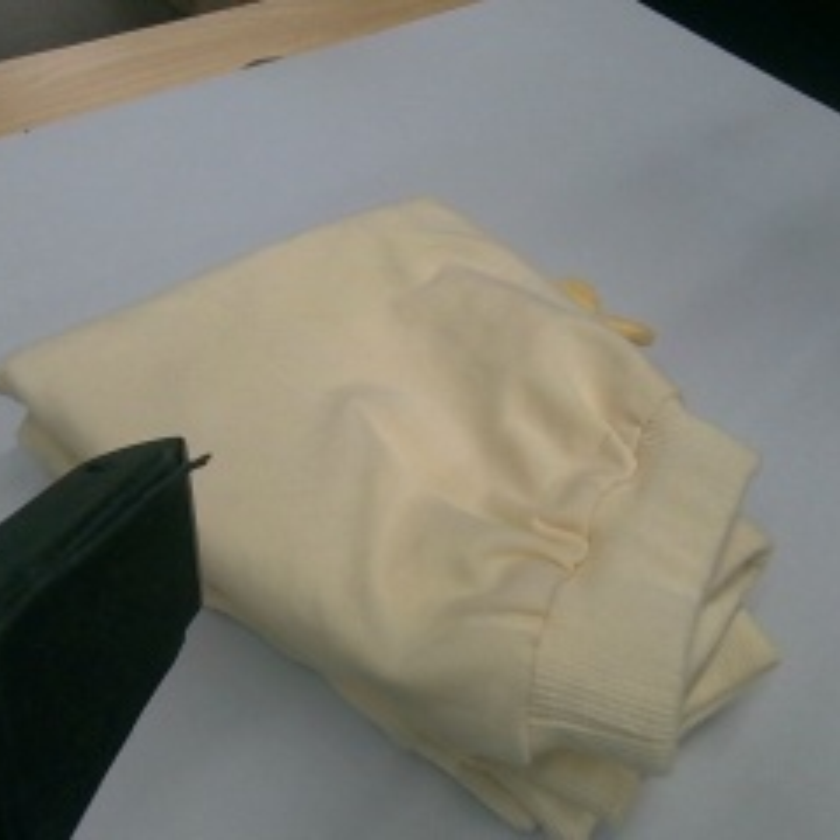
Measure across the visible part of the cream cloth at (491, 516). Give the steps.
Physical span ≈ 19.7 cm
Edge pixels: (176, 287), (734, 692)
Apparent span = √((734 - 176)² + (692 - 287)²) = 689 px
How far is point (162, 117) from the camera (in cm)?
34.9
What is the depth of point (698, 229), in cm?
36.4
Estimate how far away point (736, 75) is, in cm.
48.0
